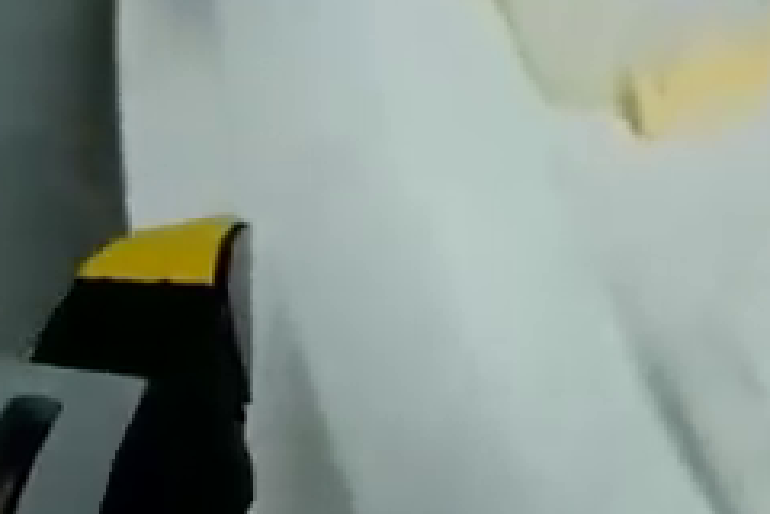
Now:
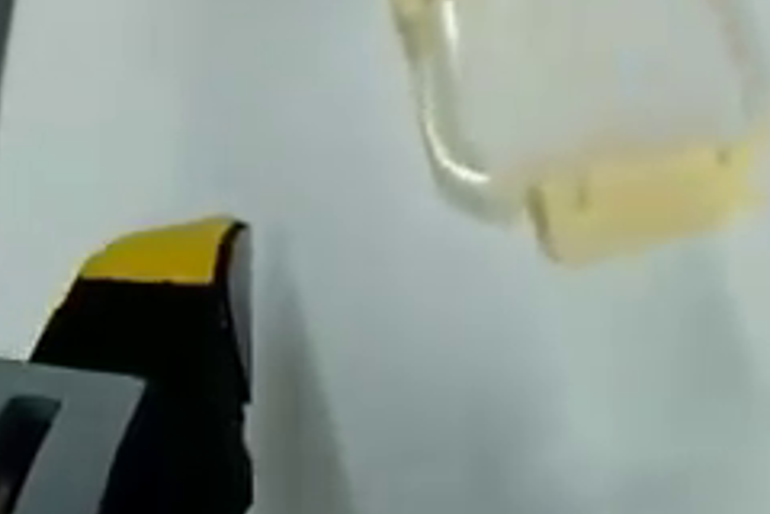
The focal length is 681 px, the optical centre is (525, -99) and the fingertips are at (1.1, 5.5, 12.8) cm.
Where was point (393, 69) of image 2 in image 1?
[479, 20]
